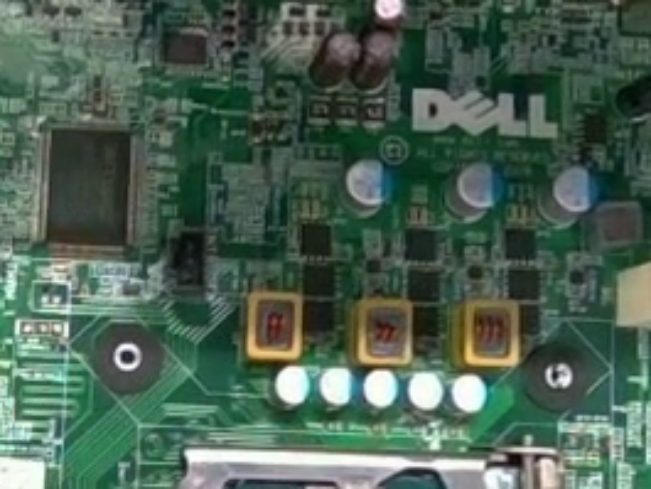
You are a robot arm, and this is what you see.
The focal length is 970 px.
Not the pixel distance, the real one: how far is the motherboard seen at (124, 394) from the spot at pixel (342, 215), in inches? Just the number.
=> 1.9
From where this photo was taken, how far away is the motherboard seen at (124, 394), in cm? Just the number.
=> 16.1
